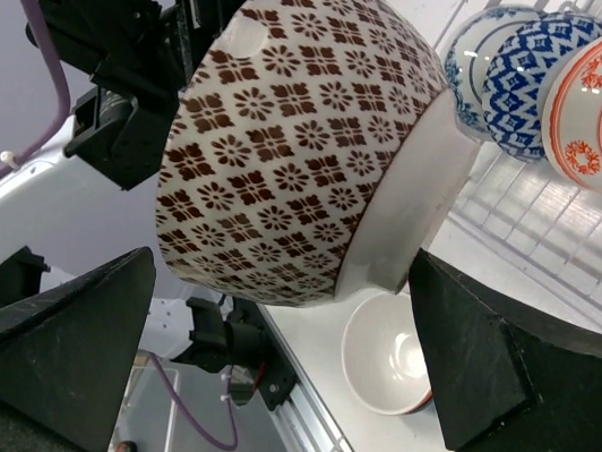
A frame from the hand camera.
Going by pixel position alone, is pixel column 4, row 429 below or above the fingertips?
below
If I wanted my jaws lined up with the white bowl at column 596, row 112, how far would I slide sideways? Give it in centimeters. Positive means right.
19.2
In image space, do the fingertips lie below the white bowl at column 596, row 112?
yes
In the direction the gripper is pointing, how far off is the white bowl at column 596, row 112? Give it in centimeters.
13.9
